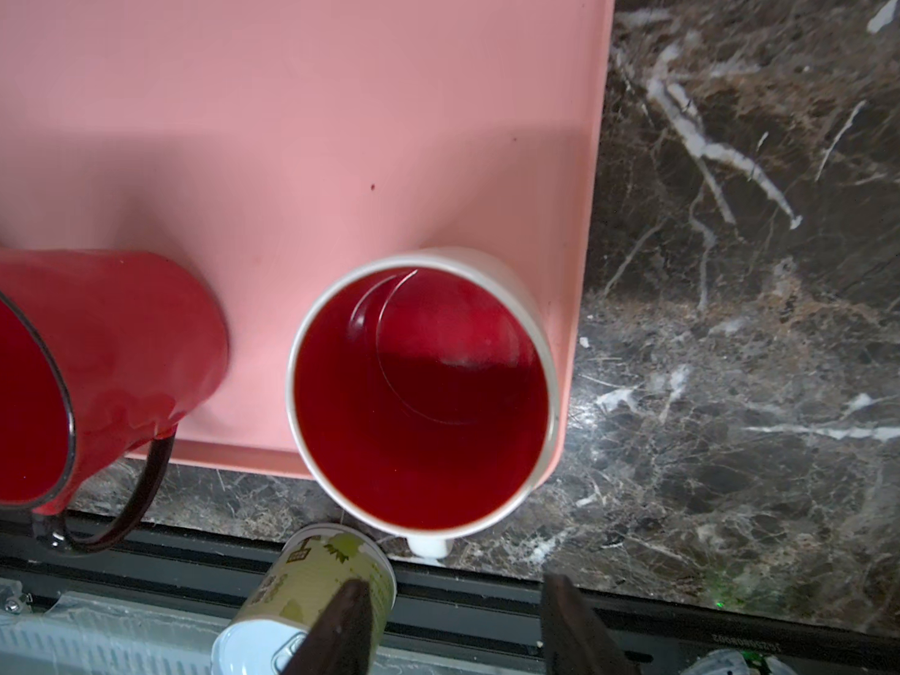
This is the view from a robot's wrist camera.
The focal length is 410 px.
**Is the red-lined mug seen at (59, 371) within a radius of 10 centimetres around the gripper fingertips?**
No.

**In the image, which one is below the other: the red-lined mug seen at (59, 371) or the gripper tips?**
The gripper tips.

